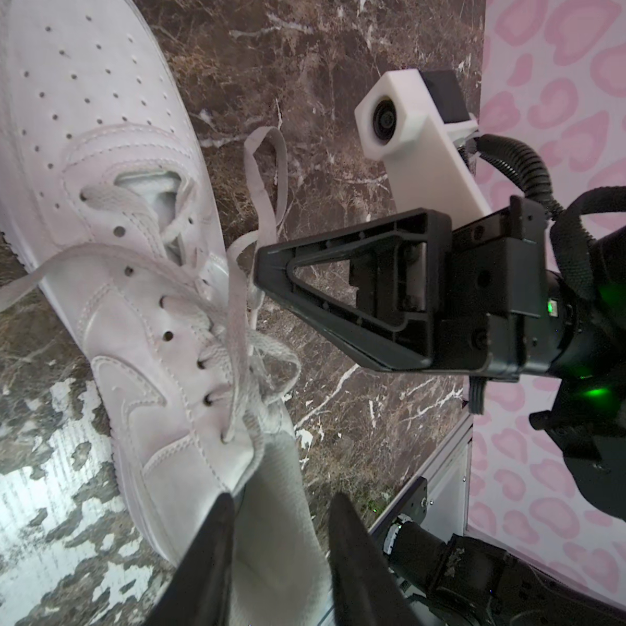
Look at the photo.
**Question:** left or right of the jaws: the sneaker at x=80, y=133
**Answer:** left

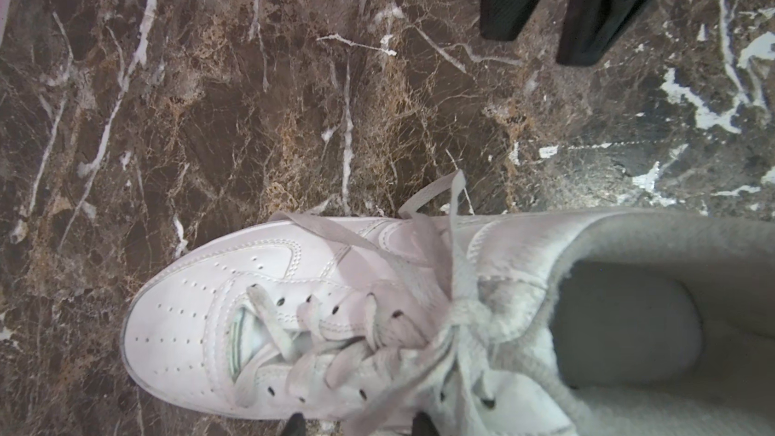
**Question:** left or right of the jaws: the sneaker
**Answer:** right

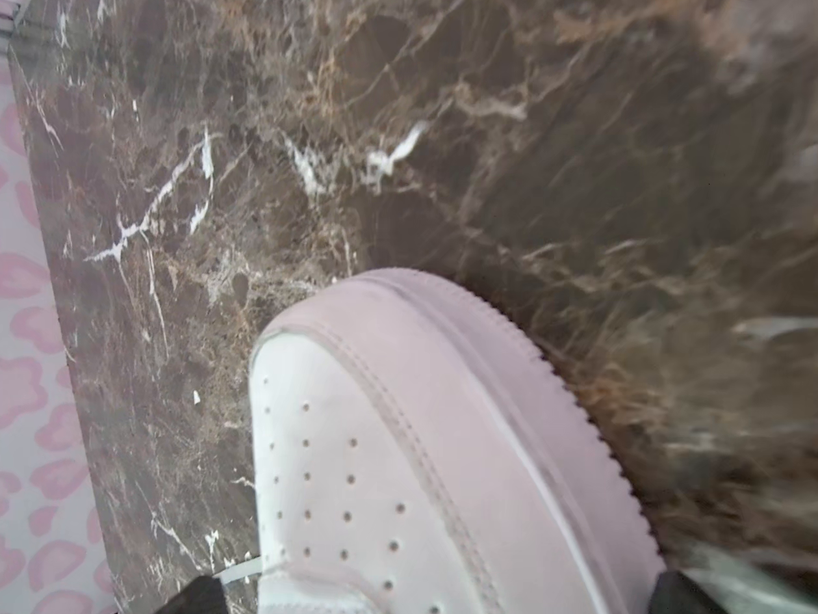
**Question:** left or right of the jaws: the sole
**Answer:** right

